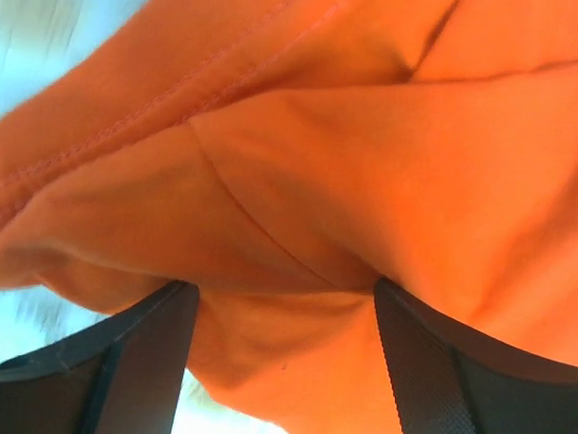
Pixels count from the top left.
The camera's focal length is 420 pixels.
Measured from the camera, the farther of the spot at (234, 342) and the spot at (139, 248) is the spot at (234, 342).
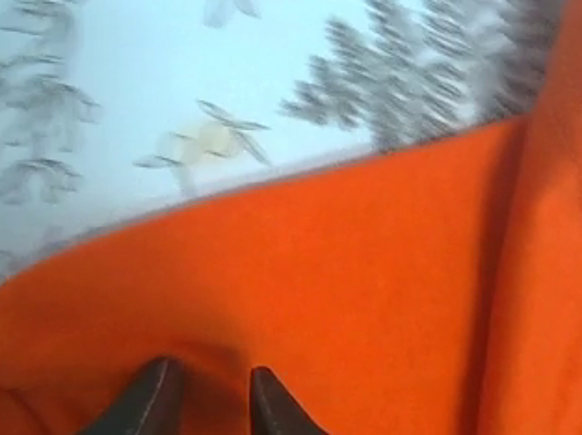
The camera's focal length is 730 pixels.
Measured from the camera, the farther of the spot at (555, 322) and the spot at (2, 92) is the spot at (555, 322).
